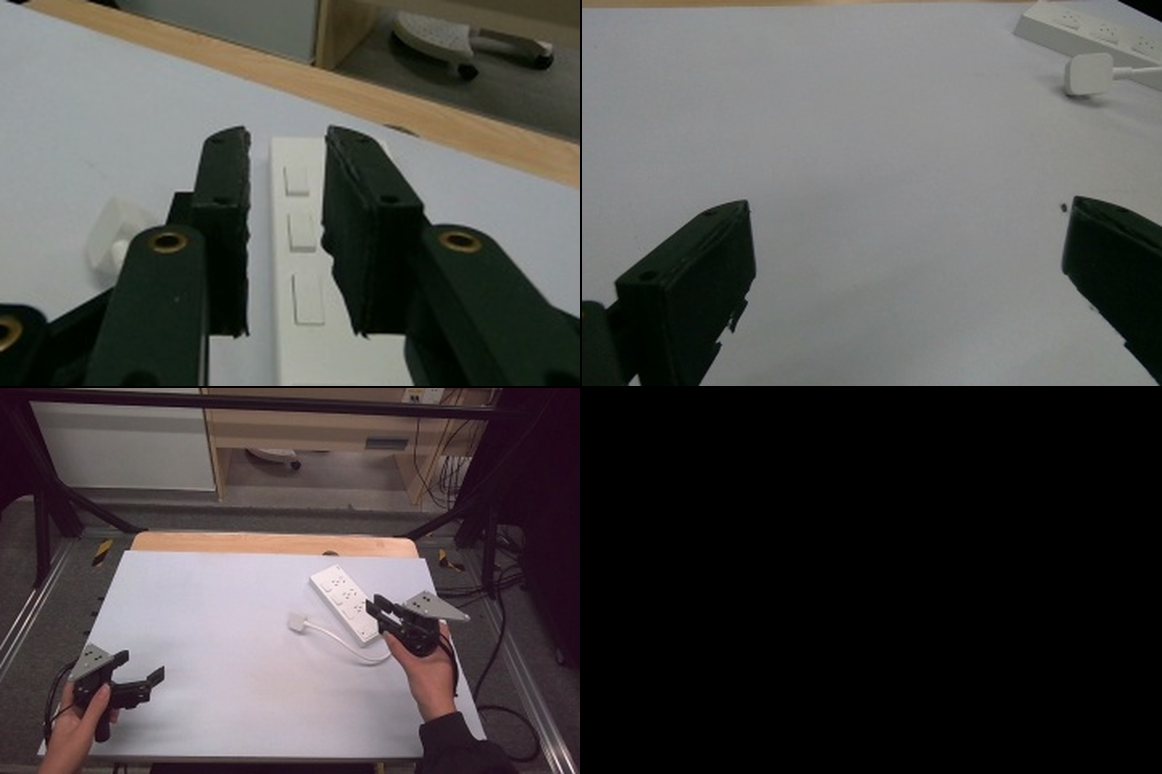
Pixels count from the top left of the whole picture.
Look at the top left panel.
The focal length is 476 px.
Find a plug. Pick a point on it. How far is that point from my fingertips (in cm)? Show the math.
Where the fingertips would meet: pixel (283, 162), depth ≈ 11.2 cm
Plug: pixel (114, 236), depth ≈ 25.6 cm
Forward = object depth - fingertip depth = 25.6 - 11.2 = 14.4 cm
Right of the fingertips ≈ -8.0 cm
Down from the fingertips ≈ 4.8 cm
Total distance = √(forward² + right² + down²) = √(14.4² + (-8.0)² + 4.8²) = 17.2 cm
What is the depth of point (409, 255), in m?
0.076
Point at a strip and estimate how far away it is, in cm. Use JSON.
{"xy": [297, 234], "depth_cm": 26.9}
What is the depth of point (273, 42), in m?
1.613
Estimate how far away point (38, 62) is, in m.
0.487
